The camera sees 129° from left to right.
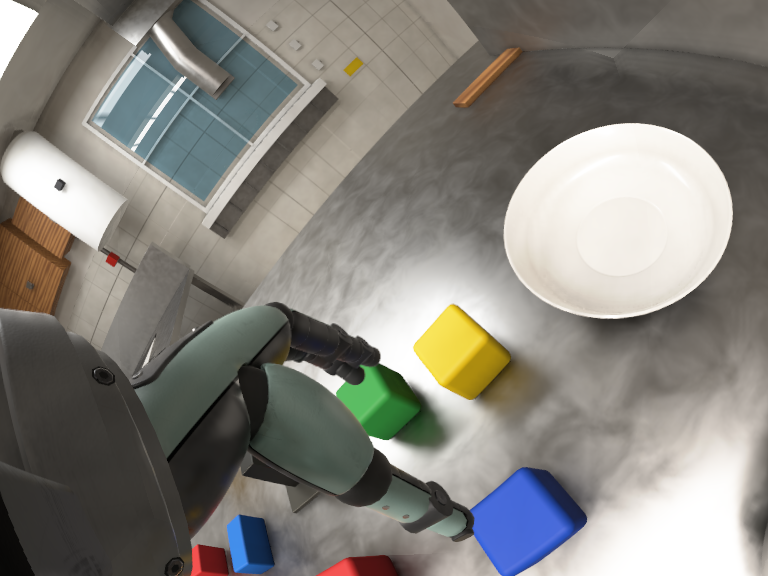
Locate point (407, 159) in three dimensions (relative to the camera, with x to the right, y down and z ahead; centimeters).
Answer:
(5.2, -28.7, 72.2)

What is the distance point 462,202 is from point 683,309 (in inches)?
14.17

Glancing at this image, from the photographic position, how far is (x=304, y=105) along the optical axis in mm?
2717

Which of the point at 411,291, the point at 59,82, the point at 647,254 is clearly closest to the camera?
the point at 647,254

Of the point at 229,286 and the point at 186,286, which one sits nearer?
the point at 186,286

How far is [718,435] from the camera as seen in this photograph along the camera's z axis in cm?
15.1

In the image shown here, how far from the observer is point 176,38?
1927mm

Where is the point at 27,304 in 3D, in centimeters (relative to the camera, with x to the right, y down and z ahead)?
(-375.4, 17.4, 215.8)

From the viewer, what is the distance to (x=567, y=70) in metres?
0.488

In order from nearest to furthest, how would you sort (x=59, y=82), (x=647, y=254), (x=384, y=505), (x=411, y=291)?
(x=384, y=505) → (x=647, y=254) → (x=411, y=291) → (x=59, y=82)

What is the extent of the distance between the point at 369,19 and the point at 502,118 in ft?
10.334

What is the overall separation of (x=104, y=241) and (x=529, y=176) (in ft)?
10.483

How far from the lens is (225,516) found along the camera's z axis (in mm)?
518

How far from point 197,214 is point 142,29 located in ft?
6.131

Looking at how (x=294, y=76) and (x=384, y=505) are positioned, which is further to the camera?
(x=294, y=76)

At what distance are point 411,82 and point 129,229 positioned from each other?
324.2 cm

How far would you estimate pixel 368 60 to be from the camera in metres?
2.847

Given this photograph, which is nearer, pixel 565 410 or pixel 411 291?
pixel 565 410

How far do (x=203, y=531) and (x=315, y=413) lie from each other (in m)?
0.794

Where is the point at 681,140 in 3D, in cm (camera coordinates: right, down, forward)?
(29.9, -14.8, 22.6)

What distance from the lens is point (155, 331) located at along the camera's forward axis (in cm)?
259.0

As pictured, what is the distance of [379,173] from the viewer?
30.86 inches

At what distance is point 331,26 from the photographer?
8.370 feet
